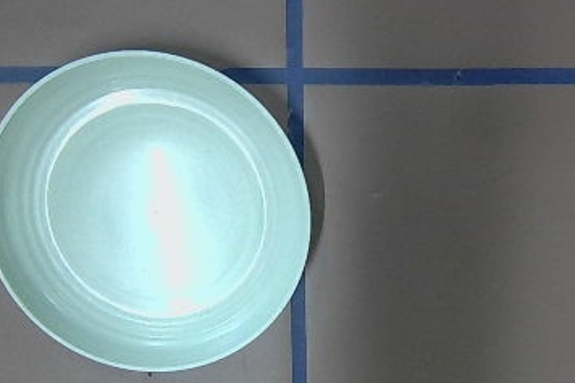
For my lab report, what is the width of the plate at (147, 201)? 19.7 cm
